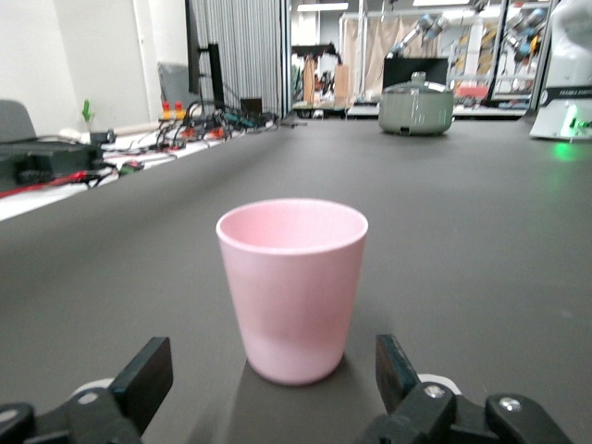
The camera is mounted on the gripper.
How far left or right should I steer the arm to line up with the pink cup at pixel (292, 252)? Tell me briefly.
Estimate: 8 mm to the right.

